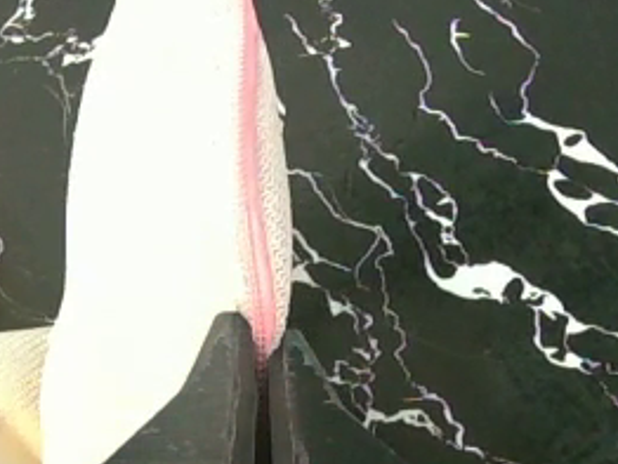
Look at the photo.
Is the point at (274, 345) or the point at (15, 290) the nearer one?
The point at (274, 345)

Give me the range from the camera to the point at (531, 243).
0.348 m

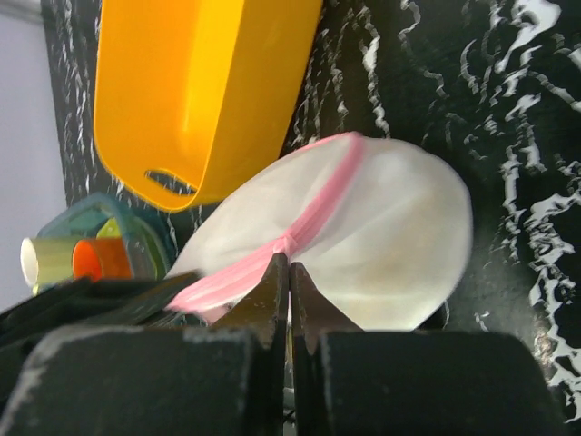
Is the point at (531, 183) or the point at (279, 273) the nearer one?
The point at (279, 273)

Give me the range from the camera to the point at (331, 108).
0.358 m

